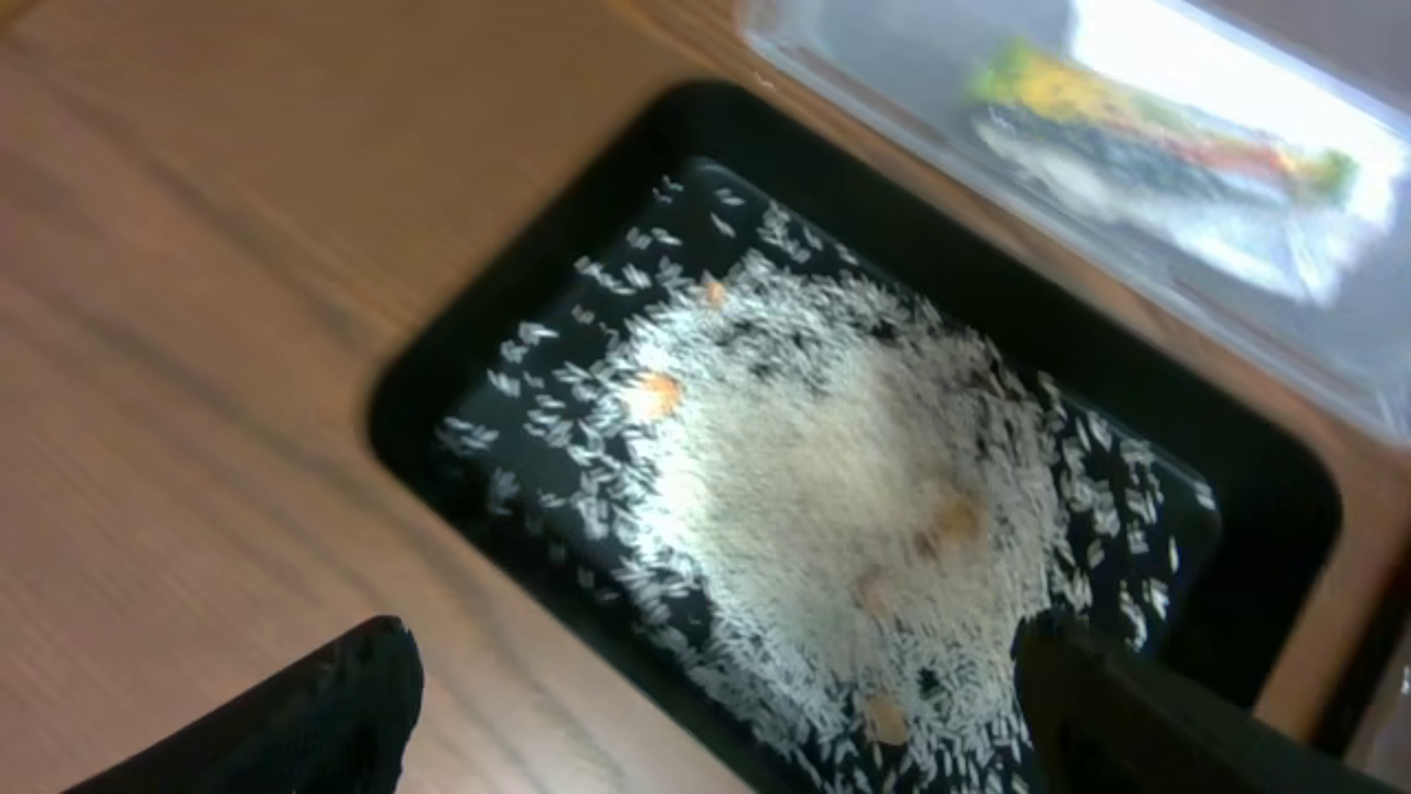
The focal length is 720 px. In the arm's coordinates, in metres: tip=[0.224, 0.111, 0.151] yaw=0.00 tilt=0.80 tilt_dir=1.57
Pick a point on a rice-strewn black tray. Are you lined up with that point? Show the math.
Rice-strewn black tray: pixel (713, 146)
Going straight down, the gripper lands at: (702, 654)
Offset right in the image ≈ 0.000 m
Offset up in the image ≈ 0.201 m
Image right, in the arm's axes = (cos(yaw), sin(yaw)) = (cos(0.00), sin(0.00)) = (1.000, 0.000)
Image up, in the arm's axes = (-sin(yaw), cos(yaw)) = (0.000, 1.000)
Move = offset right × image right + offset up × image up = 0.000 × (1.000, 0.000) + 0.201 × (0.000, 1.000) = (0.000, 0.201) m
New position = tip + move = (0.224, 0.111) + (0.000, 0.201) = (0.224, 0.312) m
Distance to move = √(0.000² + 0.201²) = 0.201 m
Lined up (within 0.02 m)? 0.201 ≥ 0.02, so no
